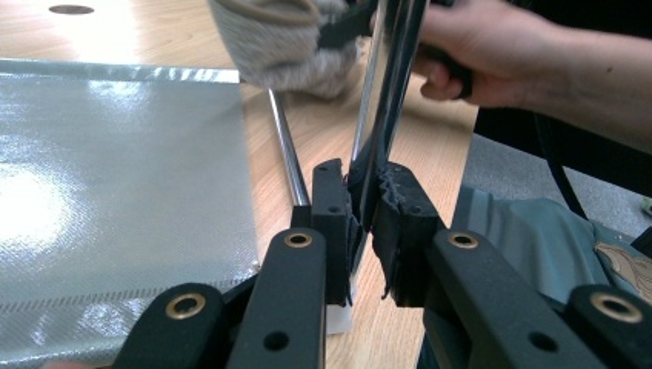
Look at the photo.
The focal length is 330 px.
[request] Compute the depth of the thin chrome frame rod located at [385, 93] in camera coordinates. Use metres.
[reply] 0.081 m
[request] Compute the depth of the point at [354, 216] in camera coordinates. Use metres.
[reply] 0.097 m
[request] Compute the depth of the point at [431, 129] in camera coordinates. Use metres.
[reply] 0.305 m
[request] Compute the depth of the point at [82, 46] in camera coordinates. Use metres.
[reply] 0.343 m
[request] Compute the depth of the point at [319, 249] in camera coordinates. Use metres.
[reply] 0.071 m
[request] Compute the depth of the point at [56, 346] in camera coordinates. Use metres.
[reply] 0.124 m
